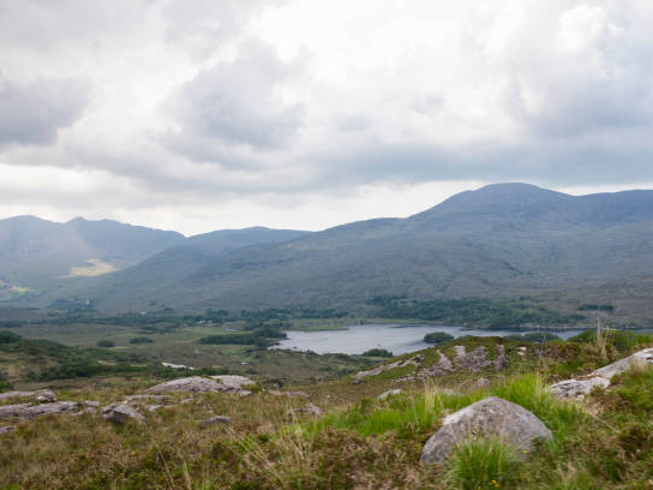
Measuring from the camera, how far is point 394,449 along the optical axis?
5.90m

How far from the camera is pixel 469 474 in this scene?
5101 millimetres

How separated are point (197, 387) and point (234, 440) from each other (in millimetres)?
25918

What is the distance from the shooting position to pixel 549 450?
557 centimetres

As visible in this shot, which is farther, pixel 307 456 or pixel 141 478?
pixel 141 478

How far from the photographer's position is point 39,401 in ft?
74.0

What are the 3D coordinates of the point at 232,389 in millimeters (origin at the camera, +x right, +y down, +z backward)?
(-6850, 10547, -31103)

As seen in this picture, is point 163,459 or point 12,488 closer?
point 163,459

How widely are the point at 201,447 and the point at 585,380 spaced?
29.1 ft

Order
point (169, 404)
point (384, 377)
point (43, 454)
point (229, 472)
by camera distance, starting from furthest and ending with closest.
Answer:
1. point (384, 377)
2. point (169, 404)
3. point (43, 454)
4. point (229, 472)

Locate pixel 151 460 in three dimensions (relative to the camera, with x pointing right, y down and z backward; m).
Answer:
(-2.92, 3.60, -7.15)

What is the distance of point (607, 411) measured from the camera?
6.51 metres

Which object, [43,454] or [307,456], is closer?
[307,456]

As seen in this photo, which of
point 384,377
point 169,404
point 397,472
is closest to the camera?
point 397,472

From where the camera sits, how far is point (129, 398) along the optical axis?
25.2 meters

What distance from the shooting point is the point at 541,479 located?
4938mm

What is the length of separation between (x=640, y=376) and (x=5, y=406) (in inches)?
965

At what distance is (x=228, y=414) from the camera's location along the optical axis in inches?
751

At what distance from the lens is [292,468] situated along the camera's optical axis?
5.33 meters

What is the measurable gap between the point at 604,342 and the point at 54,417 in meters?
21.2

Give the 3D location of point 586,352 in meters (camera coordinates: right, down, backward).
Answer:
(8.49, 3.52, -13.85)

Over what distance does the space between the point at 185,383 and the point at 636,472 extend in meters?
31.1

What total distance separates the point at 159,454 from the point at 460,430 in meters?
5.07
